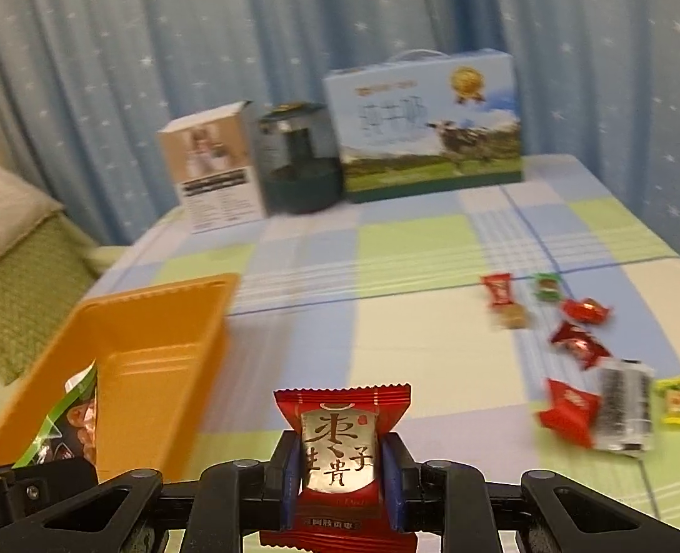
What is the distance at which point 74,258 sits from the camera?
127.0 cm

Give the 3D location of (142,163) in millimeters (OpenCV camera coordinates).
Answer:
(-591, -353, 1303)

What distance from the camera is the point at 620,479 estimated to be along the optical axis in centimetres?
25.1

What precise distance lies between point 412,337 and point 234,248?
0.348 m

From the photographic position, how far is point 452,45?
755mm

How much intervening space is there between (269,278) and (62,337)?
0.260 meters

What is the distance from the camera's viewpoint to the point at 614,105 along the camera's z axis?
2.367 feet

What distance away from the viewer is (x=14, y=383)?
1.092 metres

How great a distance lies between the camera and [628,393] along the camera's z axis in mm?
286

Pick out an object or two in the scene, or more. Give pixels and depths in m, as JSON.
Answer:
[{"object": "red wrapped candy", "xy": [342, 450], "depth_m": 0.129}]

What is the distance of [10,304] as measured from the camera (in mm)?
1066

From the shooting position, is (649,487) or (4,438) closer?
(649,487)

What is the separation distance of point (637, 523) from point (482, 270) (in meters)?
0.453

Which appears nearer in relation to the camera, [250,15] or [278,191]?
[278,191]

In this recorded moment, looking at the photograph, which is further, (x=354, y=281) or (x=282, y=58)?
(x=282, y=58)

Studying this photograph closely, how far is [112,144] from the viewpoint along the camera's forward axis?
126.3 centimetres

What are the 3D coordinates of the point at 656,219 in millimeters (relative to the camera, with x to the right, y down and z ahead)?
(646, -137, 798)

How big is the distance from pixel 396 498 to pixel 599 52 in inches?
34.62
